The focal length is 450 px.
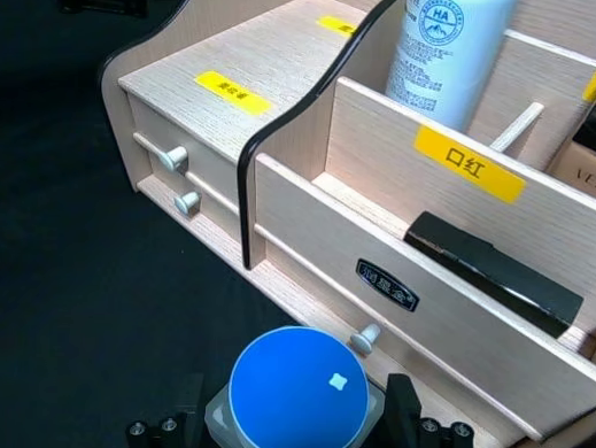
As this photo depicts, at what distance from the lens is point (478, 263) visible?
0.666 ft

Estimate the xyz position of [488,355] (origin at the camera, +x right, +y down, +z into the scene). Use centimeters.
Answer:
(7.1, 4.9, 17.0)

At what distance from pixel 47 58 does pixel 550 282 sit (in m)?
0.451

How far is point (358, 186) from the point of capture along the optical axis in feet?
0.830

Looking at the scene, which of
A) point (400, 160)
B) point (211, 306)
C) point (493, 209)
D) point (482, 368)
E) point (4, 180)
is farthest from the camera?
point (4, 180)

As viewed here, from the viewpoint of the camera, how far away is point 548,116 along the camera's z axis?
22.5cm

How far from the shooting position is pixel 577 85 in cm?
21.0

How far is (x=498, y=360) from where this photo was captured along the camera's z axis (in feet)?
0.550

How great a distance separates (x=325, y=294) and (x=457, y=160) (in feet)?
0.307

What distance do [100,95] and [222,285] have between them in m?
0.129

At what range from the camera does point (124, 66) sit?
255 millimetres

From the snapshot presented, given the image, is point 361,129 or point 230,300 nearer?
point 361,129

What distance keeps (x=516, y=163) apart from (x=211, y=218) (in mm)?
174

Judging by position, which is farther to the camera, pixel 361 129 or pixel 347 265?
pixel 361 129

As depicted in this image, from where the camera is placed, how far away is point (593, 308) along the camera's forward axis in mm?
194

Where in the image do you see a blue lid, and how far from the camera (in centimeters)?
[295, 394], 16.9 centimeters

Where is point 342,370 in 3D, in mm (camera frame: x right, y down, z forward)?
(17, 57, 175)

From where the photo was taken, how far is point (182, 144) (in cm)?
24.7
